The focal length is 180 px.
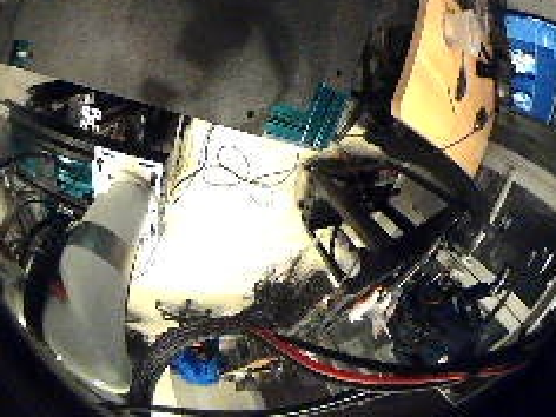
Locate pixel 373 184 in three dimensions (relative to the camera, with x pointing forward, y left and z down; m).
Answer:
(1.230, -0.716, -0.141)

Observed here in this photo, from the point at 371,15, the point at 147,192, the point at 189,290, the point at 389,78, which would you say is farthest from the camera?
the point at 189,290

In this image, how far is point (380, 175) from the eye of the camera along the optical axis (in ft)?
3.933

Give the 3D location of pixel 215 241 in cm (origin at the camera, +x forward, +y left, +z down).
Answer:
(147.7, 51.0, 29.2)

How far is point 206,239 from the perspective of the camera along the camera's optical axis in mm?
1434

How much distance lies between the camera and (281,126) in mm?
215

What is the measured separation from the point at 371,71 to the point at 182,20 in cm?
123.4

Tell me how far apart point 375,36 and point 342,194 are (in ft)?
3.563

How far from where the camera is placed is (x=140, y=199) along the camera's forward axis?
0.842 ft

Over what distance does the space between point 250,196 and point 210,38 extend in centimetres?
118.7

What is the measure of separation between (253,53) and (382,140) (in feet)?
2.181

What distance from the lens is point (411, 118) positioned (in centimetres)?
27.7

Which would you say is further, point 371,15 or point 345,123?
point 345,123

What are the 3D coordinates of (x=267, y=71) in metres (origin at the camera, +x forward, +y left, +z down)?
(0.155, 0.014, -0.147)

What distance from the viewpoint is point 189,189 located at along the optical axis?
1117 mm

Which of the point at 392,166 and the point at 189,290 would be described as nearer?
the point at 392,166

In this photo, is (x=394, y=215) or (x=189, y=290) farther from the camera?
(x=189, y=290)

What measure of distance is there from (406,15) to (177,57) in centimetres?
67.9

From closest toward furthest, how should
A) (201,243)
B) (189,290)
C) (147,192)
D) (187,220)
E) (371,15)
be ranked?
(371,15) < (147,192) < (187,220) < (201,243) < (189,290)

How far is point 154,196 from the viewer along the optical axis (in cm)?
28.9

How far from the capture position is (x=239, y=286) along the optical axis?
2010mm

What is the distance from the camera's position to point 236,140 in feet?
3.194

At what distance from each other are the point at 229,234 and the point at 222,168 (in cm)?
61.0
